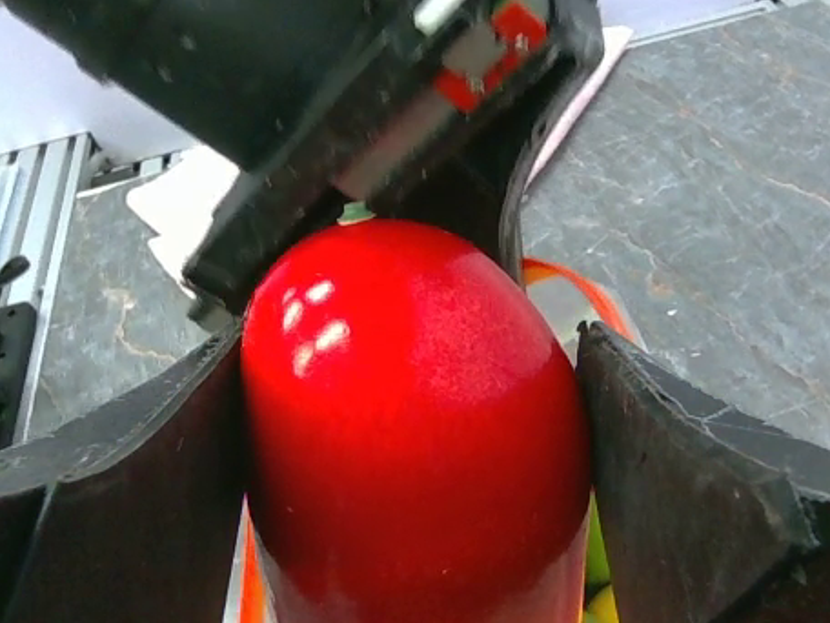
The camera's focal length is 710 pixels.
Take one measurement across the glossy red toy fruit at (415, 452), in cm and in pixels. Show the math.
True size ≈ 5.7 cm
Endpoints: (252, 452), (587, 452)
Size in pixels = 587 − 252 = 335 px
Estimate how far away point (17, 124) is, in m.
0.670
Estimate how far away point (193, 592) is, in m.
0.099
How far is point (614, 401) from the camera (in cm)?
11.6
